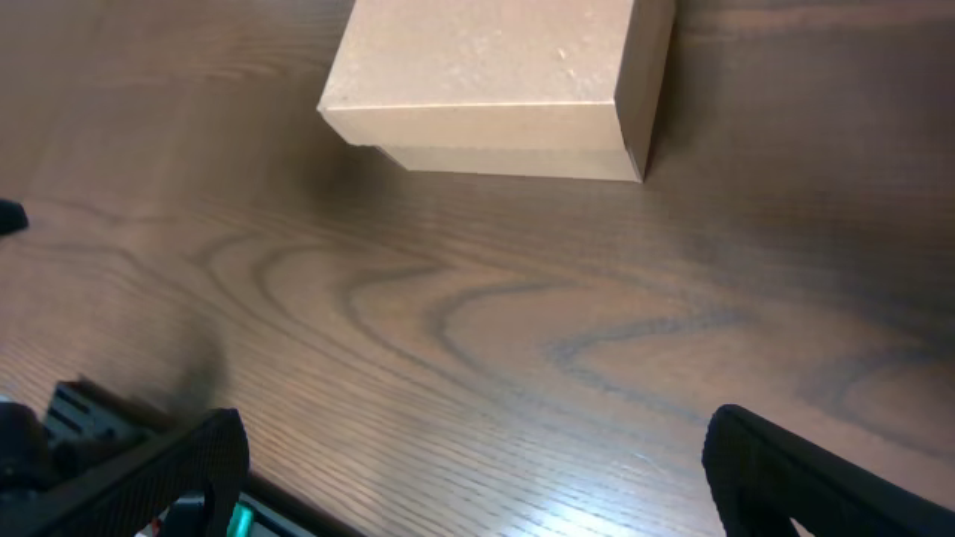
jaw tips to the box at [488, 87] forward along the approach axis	20 centimeters.
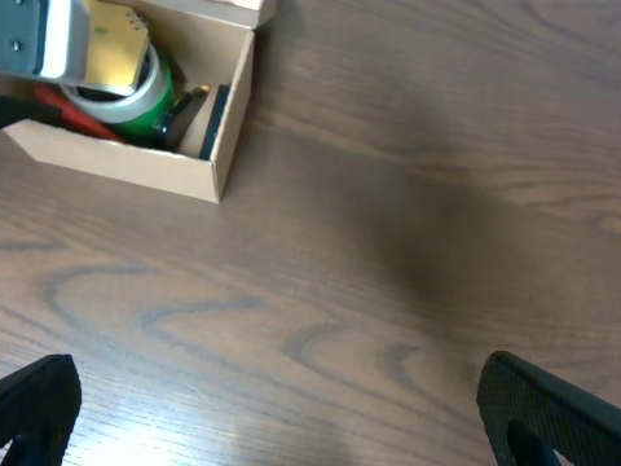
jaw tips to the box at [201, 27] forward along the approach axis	35 centimeters.
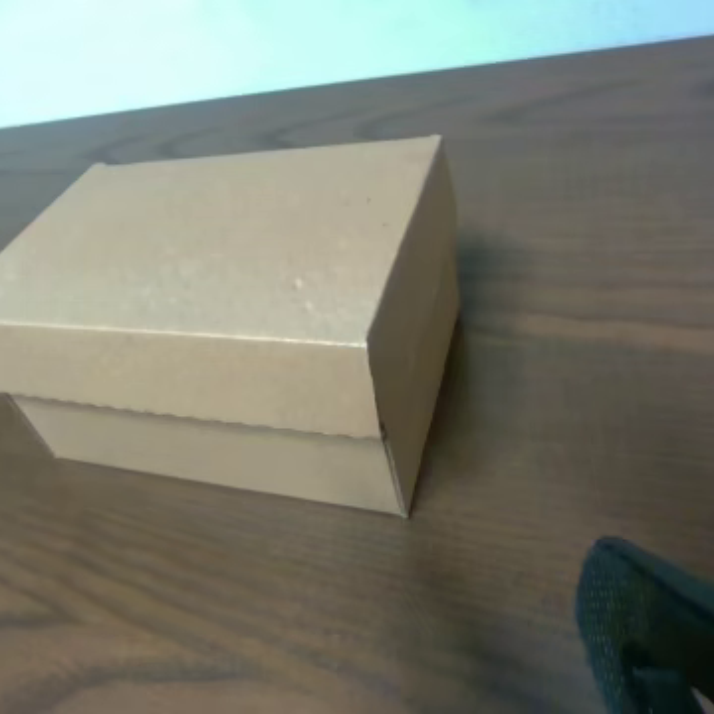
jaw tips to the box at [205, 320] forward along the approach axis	14 centimeters.
